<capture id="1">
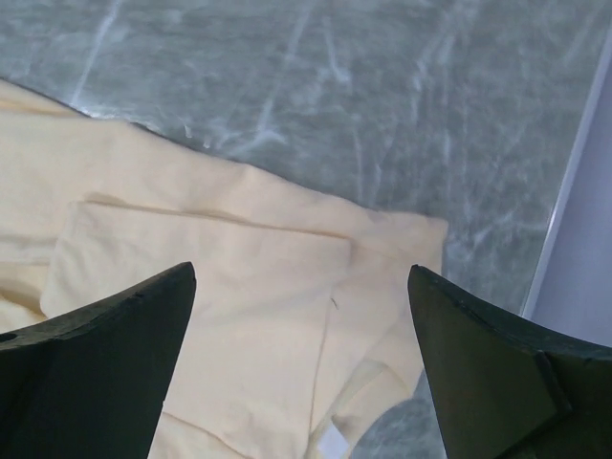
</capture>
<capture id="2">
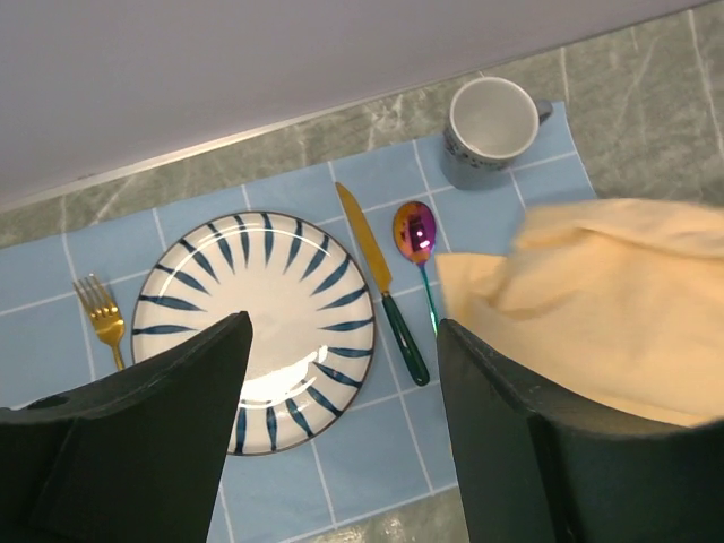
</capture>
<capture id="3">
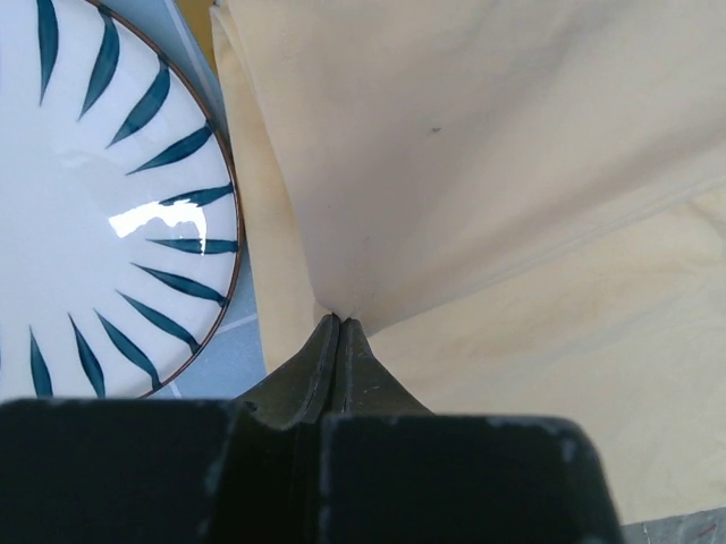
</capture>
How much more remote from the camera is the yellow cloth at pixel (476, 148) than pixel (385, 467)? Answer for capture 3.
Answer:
It's 0.183 m farther away.
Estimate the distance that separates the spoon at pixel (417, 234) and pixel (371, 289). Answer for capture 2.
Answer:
That's roughly 0.063 m.
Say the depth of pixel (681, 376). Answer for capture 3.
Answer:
Its depth is about 0.289 m.
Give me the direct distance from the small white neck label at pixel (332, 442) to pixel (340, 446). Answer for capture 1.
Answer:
Straight line: 0.008 m.
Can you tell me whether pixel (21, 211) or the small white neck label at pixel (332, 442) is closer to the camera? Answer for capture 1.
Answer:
Looks like pixel (21, 211).
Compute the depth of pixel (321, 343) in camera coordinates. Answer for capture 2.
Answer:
Approximately 0.379 m.
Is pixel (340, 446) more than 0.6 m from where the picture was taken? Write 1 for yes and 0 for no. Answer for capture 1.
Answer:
0
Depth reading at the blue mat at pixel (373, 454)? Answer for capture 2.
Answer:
0.368 m, roughly.
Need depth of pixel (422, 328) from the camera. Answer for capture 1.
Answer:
It's 0.132 m away.
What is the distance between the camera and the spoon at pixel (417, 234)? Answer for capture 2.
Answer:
I'd estimate 0.387 m.
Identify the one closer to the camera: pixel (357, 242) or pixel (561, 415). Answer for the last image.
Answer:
I'd say pixel (357, 242).
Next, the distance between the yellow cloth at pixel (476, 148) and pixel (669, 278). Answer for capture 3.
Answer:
Best guess: 0.153 m.
